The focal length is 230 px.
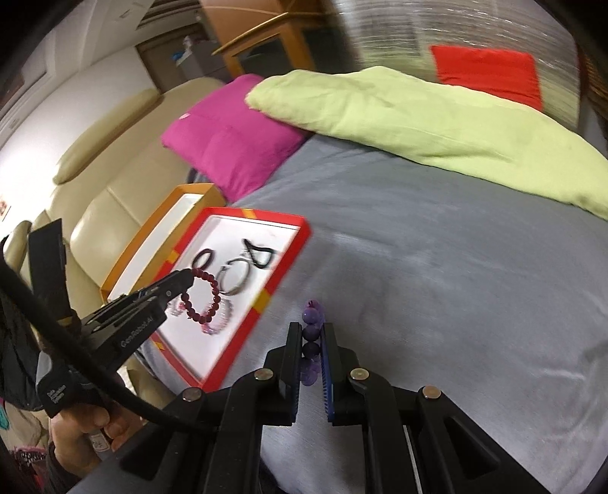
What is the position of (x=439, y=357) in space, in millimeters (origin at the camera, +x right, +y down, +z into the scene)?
(125, 85, 186)

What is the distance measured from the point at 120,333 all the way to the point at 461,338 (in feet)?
0.907

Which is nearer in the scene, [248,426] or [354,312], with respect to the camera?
[248,426]

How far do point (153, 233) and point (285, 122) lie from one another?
413 mm

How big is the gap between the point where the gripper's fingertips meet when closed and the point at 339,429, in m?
0.129

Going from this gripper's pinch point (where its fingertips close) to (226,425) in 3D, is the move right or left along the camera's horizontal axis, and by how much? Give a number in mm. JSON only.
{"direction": "left", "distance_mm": 23}

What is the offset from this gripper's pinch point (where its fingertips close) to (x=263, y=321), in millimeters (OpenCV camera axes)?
(-55, 29, 145)

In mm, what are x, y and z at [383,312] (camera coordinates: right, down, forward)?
(80, 47, 235)

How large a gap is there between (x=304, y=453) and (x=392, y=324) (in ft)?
0.524

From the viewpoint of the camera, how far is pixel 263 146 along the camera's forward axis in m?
0.466

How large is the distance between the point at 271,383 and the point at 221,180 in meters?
0.489

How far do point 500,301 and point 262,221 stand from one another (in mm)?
359

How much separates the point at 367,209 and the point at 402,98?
0.884ft

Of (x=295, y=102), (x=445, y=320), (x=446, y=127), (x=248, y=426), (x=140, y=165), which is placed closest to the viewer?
(x=248, y=426)

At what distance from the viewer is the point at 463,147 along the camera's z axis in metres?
0.292

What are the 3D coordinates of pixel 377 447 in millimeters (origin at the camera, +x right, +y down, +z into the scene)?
(17, 44, 42)

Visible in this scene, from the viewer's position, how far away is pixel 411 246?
27.3 cm

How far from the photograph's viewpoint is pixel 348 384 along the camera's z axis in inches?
2.86

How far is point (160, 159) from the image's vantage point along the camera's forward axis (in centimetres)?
54.5

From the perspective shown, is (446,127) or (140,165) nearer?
(446,127)

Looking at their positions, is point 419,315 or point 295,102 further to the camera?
point 295,102

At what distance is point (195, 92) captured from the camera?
2.230ft

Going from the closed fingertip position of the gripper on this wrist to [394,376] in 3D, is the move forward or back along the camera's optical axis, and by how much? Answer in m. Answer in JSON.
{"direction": "forward", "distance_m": 0.063}

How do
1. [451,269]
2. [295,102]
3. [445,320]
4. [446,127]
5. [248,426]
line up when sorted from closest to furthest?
[248,426], [445,320], [451,269], [446,127], [295,102]

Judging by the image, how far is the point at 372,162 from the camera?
0.400 meters

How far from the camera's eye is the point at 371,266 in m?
0.274

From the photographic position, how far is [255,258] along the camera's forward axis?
1.100 ft
